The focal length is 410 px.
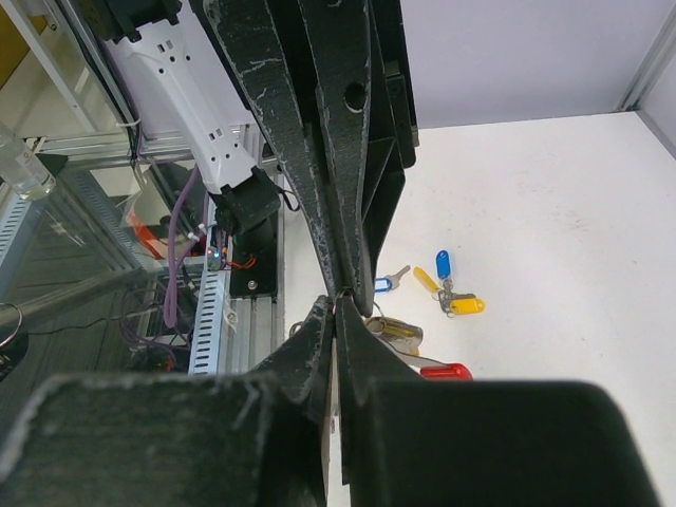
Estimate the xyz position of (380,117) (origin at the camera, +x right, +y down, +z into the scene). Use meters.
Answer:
(0.017, -0.057, 0.169)

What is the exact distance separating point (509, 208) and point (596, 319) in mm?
216

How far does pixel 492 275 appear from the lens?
60.2 cm

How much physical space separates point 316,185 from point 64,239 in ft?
2.707

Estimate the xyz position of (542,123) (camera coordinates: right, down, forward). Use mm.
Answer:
(396, -260, 797)

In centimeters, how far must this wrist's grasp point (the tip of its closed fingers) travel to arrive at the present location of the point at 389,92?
8.9

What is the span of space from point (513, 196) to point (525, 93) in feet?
0.910

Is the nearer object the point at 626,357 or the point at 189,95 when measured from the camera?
the point at 189,95

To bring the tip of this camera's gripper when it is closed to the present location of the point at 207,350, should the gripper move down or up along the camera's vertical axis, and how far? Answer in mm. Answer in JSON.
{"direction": "down", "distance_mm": 110}

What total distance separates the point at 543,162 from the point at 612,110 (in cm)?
29.0

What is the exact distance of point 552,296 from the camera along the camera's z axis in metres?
0.577

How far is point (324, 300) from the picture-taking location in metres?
0.142

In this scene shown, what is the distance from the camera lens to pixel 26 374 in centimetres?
59.7

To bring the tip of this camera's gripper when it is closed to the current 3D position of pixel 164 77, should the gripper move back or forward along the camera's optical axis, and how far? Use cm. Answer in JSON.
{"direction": "forward", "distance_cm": 29.9}

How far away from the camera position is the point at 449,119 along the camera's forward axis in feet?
2.831

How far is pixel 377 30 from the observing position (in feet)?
0.525

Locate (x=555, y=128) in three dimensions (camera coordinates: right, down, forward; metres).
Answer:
(0.416, -0.247, 0.787)

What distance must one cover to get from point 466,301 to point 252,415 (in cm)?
57.1

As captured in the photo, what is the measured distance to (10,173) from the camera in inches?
27.37

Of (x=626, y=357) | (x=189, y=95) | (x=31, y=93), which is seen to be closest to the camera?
(x=189, y=95)

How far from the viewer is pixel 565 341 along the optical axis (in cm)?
53.7

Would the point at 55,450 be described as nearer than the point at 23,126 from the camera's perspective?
Yes

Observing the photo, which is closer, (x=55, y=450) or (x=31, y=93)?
(x=55, y=450)

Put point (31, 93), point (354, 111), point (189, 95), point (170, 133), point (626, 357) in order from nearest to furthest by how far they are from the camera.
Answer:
point (354, 111), point (189, 95), point (626, 357), point (170, 133), point (31, 93)

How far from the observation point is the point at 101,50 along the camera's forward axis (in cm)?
67.4

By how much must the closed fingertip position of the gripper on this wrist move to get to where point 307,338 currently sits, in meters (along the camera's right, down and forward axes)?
(-0.006, 0.003, -0.048)

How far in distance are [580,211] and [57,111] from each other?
252.7 cm
